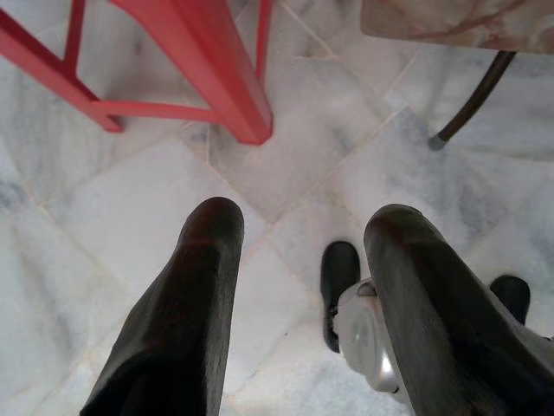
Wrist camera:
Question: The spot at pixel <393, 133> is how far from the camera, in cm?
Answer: 65 centimeters.

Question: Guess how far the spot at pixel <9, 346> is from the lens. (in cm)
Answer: 70 centimeters.

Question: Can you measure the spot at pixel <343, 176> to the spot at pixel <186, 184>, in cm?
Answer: 30 centimeters.

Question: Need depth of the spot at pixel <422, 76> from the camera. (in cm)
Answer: 65 centimeters.

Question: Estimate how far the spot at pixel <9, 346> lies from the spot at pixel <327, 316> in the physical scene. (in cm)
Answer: 64 centimeters.

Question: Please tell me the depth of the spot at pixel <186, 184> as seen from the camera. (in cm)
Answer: 68 centimeters.

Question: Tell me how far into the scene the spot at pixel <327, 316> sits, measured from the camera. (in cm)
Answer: 61 centimeters.

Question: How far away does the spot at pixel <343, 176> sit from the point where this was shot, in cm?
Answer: 65 centimeters.

